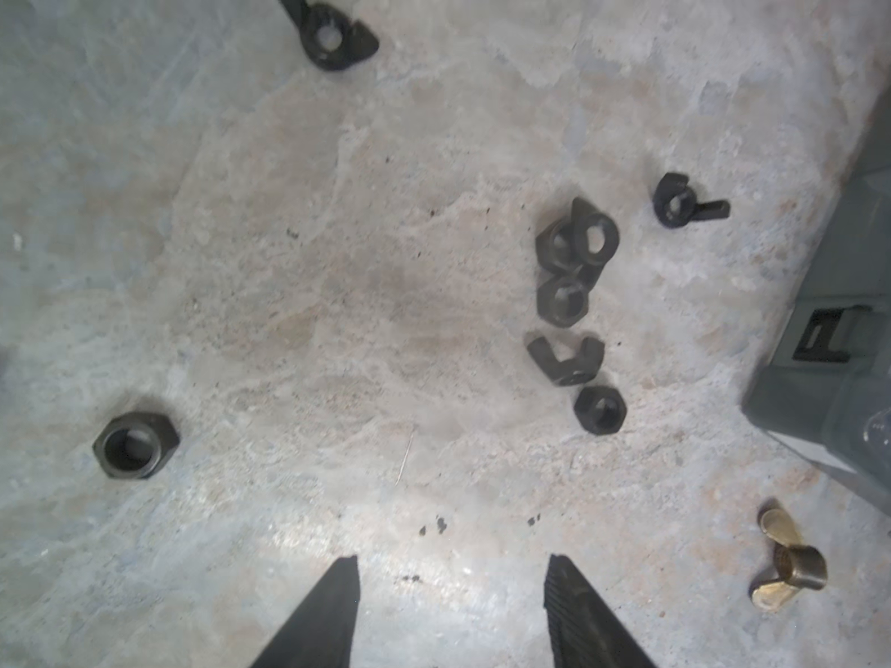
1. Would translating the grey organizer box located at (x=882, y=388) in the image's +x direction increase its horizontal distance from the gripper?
Yes
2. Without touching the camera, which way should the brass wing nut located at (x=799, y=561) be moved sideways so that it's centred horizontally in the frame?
left
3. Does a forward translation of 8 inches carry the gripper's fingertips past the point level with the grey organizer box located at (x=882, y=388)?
Yes
